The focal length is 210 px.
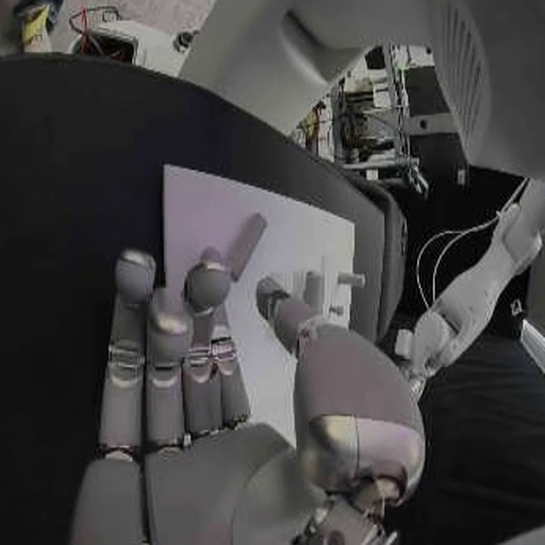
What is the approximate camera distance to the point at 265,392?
0.21 m

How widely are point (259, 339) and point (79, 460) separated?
0.17 m

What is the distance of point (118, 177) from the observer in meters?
0.10

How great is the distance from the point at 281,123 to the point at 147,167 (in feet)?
0.92

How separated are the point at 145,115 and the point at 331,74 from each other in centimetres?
31.1

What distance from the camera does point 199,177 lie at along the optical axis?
14.4 cm

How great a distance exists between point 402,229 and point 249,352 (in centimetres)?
174.1

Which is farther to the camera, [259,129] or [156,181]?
[259,129]

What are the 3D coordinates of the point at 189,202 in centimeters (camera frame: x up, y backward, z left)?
(4.0, -13.9, 5.7)

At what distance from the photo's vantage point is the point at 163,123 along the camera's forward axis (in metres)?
0.12

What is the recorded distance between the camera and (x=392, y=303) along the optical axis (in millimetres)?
1232

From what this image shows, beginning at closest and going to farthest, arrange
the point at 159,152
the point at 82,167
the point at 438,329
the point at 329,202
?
the point at 82,167
the point at 159,152
the point at 329,202
the point at 438,329

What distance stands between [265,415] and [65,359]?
7.55 inches

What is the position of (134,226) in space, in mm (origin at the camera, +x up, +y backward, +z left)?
(25, -112, 83)

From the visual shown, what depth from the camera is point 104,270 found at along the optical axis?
0.10 meters

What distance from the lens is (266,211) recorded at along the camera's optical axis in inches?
7.95

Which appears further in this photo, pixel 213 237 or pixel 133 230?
pixel 213 237

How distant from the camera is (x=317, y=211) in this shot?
283mm

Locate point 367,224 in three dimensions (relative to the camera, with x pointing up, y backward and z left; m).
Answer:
(0.104, -0.526, -0.249)

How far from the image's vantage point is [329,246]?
0.32 meters

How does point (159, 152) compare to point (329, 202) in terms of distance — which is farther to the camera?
point (329, 202)

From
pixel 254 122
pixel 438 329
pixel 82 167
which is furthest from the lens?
pixel 438 329

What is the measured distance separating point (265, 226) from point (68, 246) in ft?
0.49
